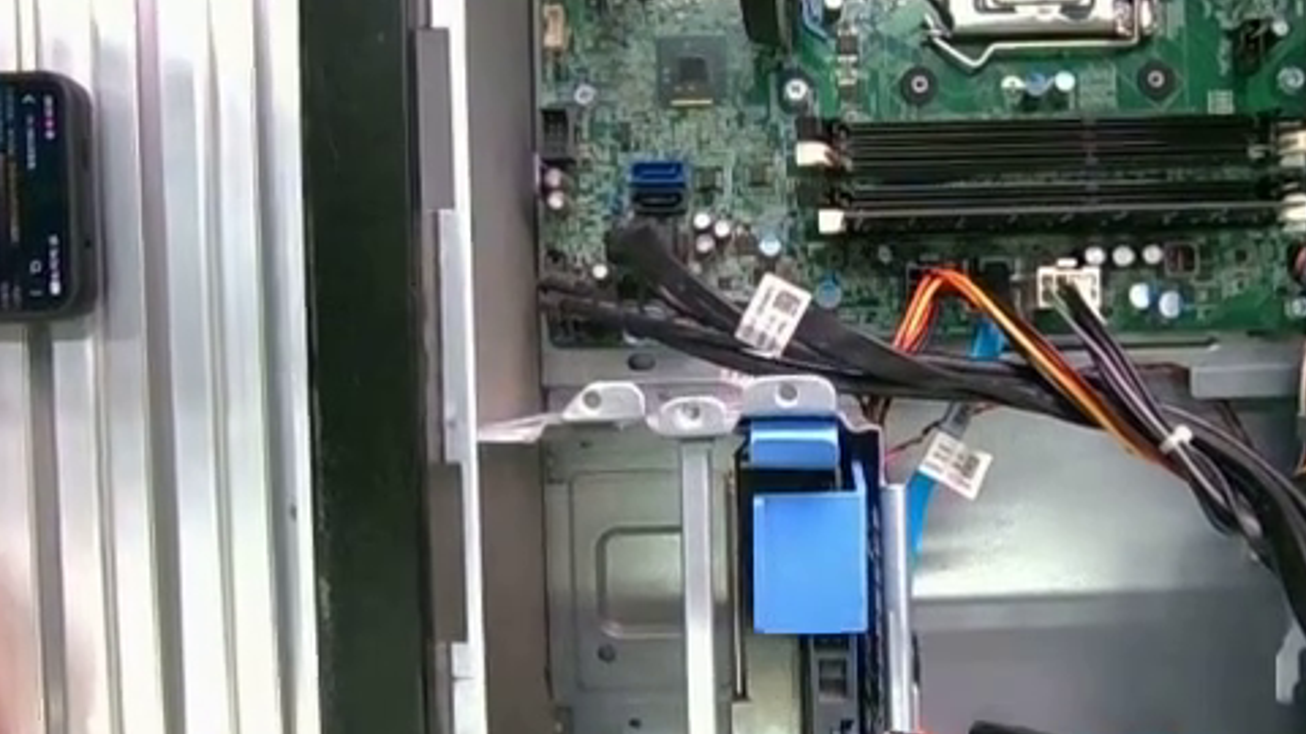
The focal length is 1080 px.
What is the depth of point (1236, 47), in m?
0.34
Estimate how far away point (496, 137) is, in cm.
28.9
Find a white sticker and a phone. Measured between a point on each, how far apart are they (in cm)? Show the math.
White sticker: at (776, 311), depth ≈ 26.8 cm
Phone: at (9, 134), depth ≈ 34.2 cm
Offset in the image plane ≈ 25.6 cm
Depth offset = 34.2 - 26.8 = 7.4 cm
Distance = √(offset in the image plane² + depth offset²) = √(25.6² + 7.4²) = 26.6 cm
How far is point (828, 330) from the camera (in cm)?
27.0
